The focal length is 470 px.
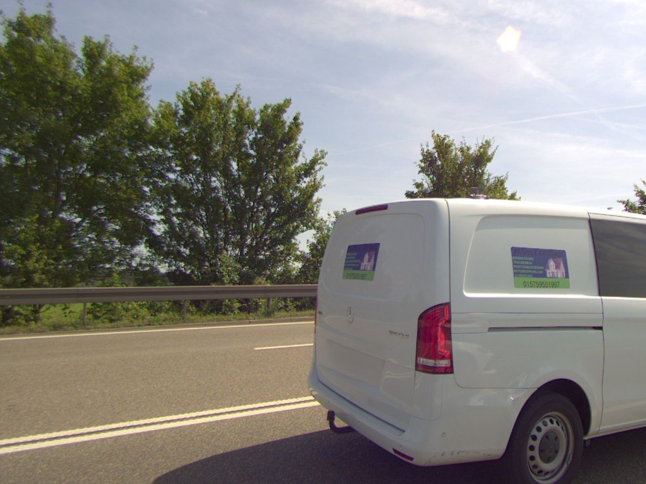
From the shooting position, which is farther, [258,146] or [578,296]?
[258,146]

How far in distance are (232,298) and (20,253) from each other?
12309mm

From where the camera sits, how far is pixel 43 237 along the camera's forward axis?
41.5 ft

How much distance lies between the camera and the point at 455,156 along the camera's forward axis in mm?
18276

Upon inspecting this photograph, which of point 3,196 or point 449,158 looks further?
point 449,158

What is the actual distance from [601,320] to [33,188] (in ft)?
45.3

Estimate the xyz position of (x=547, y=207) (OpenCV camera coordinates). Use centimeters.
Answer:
(155, -23, 309)

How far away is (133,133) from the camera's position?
14141mm

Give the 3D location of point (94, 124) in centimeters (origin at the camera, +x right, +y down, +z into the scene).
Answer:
(-596, -297, 1340)

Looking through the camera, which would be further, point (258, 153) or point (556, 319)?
point (258, 153)

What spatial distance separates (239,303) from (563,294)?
82.6 inches

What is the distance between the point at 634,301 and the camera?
129 inches

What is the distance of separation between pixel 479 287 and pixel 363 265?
2.49 feet

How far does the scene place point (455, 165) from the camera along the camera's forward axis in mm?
18200

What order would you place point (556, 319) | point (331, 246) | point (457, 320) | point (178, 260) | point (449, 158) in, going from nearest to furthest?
1. point (178, 260)
2. point (331, 246)
3. point (457, 320)
4. point (556, 319)
5. point (449, 158)

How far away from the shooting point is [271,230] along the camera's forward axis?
2.27 metres

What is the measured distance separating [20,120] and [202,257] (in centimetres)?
1374

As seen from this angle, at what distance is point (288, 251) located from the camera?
7.46ft

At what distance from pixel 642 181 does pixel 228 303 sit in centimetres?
3071

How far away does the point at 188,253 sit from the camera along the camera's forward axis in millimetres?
2113

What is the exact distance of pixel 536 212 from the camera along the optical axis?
300cm

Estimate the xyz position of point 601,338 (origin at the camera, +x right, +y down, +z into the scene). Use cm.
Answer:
(188, 63, 298)

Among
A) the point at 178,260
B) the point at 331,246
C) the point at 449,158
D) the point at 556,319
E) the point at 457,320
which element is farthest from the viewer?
the point at 449,158
